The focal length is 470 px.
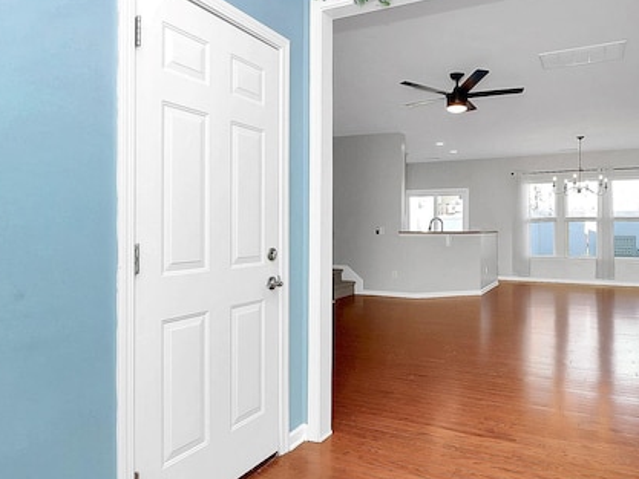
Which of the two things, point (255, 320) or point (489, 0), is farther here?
point (489, 0)

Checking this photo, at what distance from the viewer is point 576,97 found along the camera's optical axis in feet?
17.4

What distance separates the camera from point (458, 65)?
442 centimetres

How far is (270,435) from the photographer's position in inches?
92.9

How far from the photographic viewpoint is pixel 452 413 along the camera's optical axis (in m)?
2.86

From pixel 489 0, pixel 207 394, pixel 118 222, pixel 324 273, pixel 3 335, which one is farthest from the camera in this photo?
pixel 489 0

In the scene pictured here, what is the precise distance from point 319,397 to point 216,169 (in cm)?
134

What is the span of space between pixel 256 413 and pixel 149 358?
28.5 inches

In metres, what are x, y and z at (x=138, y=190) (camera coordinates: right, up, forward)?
(-0.61, 0.17, 1.69)

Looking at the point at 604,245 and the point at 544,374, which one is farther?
the point at 604,245

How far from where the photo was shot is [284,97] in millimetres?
2372

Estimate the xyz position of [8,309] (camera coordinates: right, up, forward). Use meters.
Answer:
(-0.82, -0.19, 1.36)

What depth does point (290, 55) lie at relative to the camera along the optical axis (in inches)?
95.2

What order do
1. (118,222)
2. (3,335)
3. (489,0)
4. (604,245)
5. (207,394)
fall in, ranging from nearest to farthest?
1. (3,335)
2. (118,222)
3. (207,394)
4. (489,0)
5. (604,245)

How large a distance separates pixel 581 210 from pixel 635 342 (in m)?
5.57

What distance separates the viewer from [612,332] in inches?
192

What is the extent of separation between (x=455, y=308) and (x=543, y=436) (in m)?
4.22

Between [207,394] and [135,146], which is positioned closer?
[135,146]

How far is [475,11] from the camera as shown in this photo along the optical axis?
10.9ft

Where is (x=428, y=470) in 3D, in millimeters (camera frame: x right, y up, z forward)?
(521, -1094, 2209)

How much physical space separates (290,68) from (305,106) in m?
0.21

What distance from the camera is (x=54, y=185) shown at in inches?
57.1

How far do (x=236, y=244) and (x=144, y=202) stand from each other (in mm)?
497
